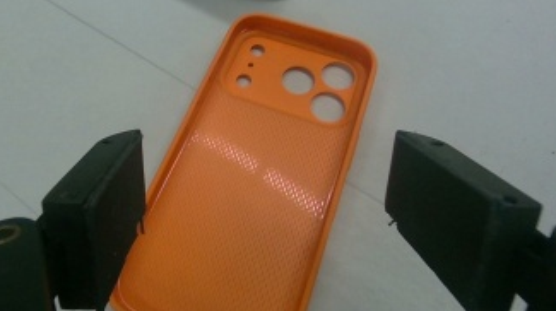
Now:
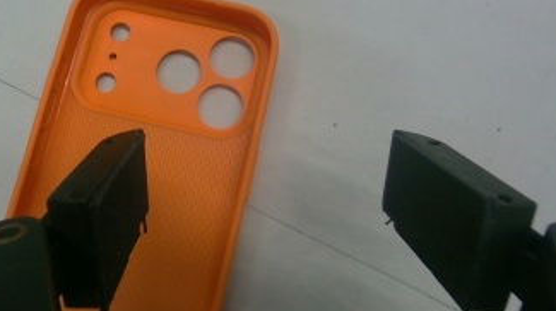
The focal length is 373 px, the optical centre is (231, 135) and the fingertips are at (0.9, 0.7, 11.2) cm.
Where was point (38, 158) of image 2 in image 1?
[193, 122]
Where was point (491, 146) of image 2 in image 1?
[547, 165]
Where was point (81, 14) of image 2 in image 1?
[234, 34]
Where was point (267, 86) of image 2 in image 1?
[366, 96]
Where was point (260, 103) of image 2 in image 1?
[361, 107]
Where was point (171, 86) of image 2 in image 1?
[291, 89]
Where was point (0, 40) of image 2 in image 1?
[170, 47]
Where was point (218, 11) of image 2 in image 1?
[332, 42]
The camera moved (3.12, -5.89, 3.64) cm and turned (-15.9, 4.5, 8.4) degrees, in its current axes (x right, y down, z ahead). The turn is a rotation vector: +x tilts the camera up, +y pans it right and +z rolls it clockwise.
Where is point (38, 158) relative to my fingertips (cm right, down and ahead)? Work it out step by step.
Match in image 1: (193, 122)
Lens distortion: small
With the camera's turn undone = (193, 122) rotated by (15.9, -4.5, -8.4) degrees = (151, 23)
Shift in y = 23 - 158 = -135 px
Pixels from centre = 23 - 135 = -112 px
Depth = (focal length * move down - pixels from centre * move ahead) / shift = (373 * (-5.89) - (-112) * 3.64) / (-135) = (-2196.97 - (-407.68)) / (-135) = -1789.29 / (-135) = 13.3 cm
Right of the camera = (x - centre x) * depth / focal length = (38 - 231) * 13.3 / 373 = -6.9 cm
Down from the camera = (y - centre y) * depth / focal length = (158 - 135) * 13.3 / 373 = 0.8 cm
From the fingertips = (right, down, depth) - fingertips = (-6.9, 0.8, 13.3) - (0.9, 0.7, 11.2) = (-7.8, 0.1, 2.1) cm
Between the fingers? no
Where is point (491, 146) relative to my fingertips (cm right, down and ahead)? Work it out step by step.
Match in image 1: (547, 165)
Lens distortion: small
With the camera's turn undone = (547, 165) rotated by (15.9, -4.5, -8.4) degrees = (502, 18)
Shift in y = 18 - 146 = -128 px
Pixels from centre = 18 - 135 = -117 px
Depth = (focal length * move down - pixels from centre * move ahead) / shift = (373 * (-5.89) - (-117) * 3.64) / (-128) = (-2196.97 - (-425.88)) / (-128) = -1771.09 / (-128) = 13.8 cm
Right of the camera = (x - centre x) * depth / focal length = (491 - 231) * 13.8 / 373 = 9.6 cm
Down from the camera = (y - centre y) * depth / focal length = (146 - 135) * 13.8 / 373 = 0.4 cm
From the fingertips = (right, down, depth) - fingertips = (9.6, 0.4, 13.8) - (0.9, 0.7, 11.2) = (8.7, -0.3, 2.6) cm
Between the fingers? no
